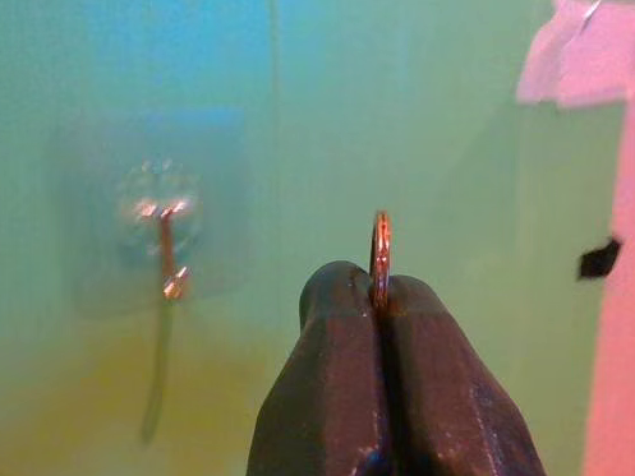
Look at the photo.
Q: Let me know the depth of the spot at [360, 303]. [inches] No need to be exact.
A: Roughly 3 in.
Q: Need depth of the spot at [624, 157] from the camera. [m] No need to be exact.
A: Around 0.29 m.
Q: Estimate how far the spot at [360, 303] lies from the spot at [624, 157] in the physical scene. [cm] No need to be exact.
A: I get 27 cm.
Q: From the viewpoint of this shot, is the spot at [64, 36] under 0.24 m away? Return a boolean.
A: True
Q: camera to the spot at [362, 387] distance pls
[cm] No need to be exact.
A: Roughly 7 cm from the viewpoint.
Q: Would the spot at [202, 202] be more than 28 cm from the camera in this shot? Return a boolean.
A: False
